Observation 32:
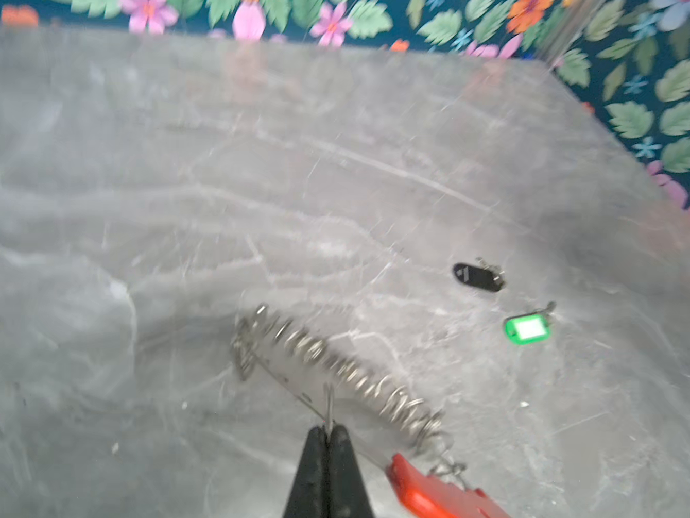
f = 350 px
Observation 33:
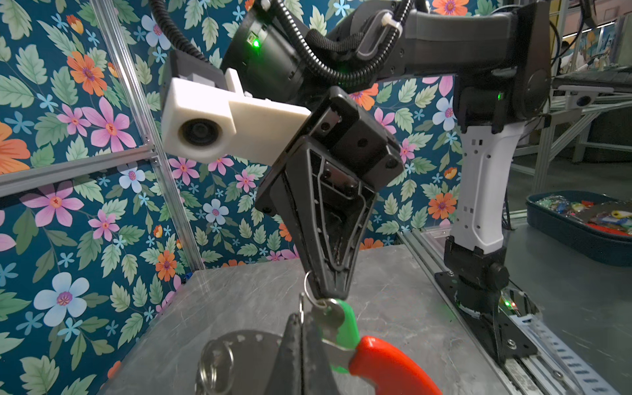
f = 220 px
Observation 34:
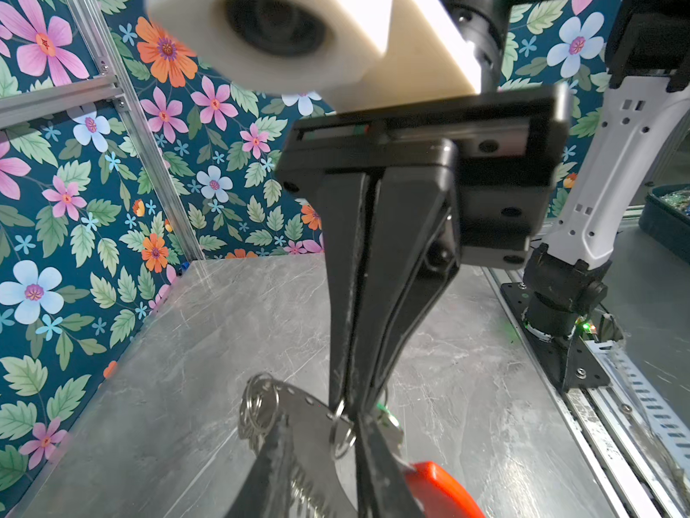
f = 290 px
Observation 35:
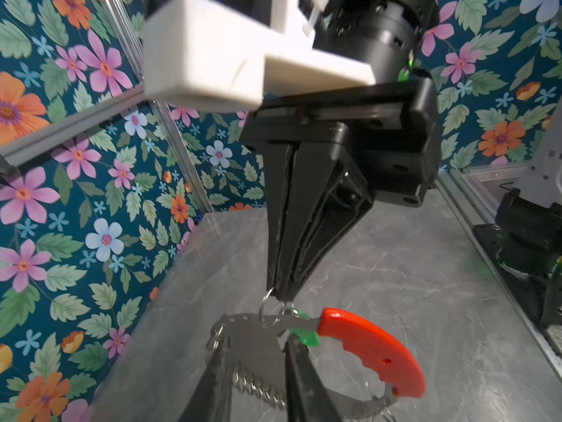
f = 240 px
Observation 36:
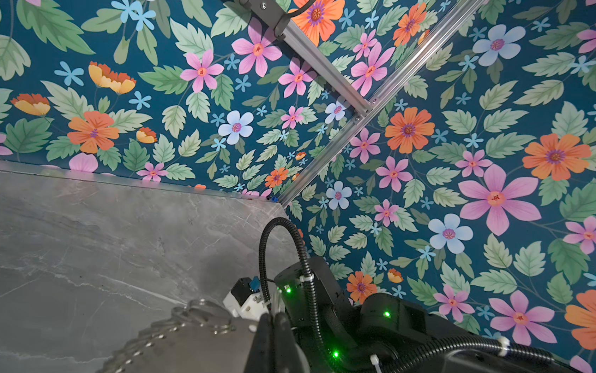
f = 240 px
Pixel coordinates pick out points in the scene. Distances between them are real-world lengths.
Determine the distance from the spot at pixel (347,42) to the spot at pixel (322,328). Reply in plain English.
20.9 inches
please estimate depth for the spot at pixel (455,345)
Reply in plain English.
The spot at pixel (455,345) sits about 8.5 inches away.
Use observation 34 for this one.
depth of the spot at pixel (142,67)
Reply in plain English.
The camera is 22.3 inches from the spot at pixel (142,67).
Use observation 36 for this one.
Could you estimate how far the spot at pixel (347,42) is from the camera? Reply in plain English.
Maybe 21.3 inches.
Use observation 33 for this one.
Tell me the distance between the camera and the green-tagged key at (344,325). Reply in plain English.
Close to 4.3 inches.
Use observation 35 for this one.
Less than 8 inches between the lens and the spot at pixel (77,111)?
No.
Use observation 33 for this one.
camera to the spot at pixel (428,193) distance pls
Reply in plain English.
Close to 27.9 inches.
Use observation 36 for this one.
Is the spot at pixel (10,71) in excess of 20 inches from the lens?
No.
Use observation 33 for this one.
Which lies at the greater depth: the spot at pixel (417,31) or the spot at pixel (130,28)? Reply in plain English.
The spot at pixel (130,28) is the farther one.
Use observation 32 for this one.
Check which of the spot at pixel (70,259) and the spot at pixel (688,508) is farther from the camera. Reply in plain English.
The spot at pixel (688,508).
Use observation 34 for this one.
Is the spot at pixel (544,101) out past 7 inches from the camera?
No.
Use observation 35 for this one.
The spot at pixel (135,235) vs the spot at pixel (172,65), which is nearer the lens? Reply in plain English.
I'd say the spot at pixel (172,65).
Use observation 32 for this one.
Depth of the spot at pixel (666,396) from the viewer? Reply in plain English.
About 13.2 inches from the camera.
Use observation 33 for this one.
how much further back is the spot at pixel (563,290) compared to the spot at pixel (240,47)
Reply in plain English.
It's 10.9 inches deeper.
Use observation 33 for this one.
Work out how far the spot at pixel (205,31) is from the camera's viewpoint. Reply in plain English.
I'd estimate 23.3 inches.
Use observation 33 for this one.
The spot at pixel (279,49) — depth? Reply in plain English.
Its depth is about 7.1 inches.
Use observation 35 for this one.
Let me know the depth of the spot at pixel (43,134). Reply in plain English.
About 14.5 inches from the camera.
